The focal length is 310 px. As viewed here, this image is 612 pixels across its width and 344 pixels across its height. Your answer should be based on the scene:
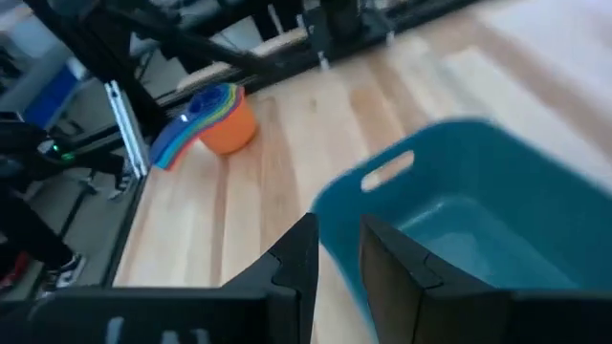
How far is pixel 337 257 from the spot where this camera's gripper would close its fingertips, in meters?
0.118

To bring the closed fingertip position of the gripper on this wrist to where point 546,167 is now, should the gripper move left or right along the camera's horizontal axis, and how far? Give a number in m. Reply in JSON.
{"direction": "right", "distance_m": 0.134}

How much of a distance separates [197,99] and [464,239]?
14.26 inches

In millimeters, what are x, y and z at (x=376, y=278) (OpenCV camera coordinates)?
(19, 29, 87)

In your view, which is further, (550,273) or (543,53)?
(543,53)

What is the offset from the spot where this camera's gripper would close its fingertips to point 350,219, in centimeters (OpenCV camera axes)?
(2.1, 1.7, 13.9)

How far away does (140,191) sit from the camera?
0.456m

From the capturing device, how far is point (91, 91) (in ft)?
8.548

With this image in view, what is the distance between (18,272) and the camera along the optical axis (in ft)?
5.943

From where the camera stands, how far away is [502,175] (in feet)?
0.730

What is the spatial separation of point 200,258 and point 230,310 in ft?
1.071

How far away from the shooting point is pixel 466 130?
227 millimetres

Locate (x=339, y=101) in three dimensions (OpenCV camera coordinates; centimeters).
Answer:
(4.1, -10.1, 43.2)

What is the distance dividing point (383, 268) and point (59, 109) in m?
2.908

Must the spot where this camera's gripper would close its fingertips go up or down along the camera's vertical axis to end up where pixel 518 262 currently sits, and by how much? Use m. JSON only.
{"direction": "down", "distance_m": 0.044}

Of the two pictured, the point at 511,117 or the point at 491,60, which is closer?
the point at 511,117

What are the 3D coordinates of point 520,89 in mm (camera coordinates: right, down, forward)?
(229, -93, 335)

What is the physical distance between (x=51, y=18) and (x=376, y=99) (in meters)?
0.440

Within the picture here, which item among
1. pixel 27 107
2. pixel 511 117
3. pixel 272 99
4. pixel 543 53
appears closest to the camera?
pixel 511 117

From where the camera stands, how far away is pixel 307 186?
0.348 metres

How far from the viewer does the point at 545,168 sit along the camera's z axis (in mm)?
189

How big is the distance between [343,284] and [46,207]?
8.855 feet

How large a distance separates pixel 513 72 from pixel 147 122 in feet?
1.785

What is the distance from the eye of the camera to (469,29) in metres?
0.440

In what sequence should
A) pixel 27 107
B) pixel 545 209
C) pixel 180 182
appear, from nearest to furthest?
pixel 545 209 < pixel 180 182 < pixel 27 107

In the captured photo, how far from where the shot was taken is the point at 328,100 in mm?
443

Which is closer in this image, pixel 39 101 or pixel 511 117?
pixel 511 117
